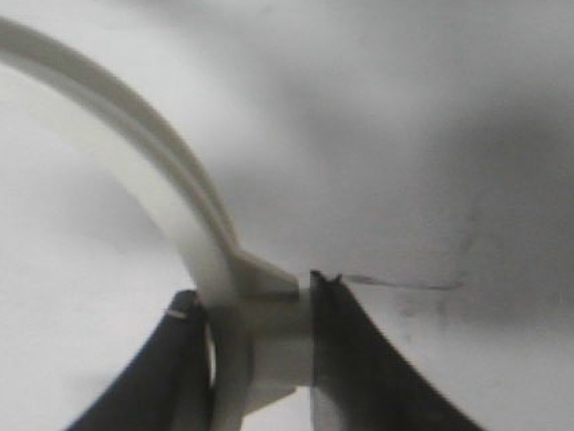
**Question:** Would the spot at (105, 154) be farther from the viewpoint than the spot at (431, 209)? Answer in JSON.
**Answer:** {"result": false}

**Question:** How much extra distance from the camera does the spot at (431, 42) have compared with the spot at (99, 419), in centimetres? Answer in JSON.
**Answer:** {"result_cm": 7.4}

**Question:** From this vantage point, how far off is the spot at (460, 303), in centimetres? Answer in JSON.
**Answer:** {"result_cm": 18.0}

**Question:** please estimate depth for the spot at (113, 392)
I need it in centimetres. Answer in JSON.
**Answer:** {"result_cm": 8.2}

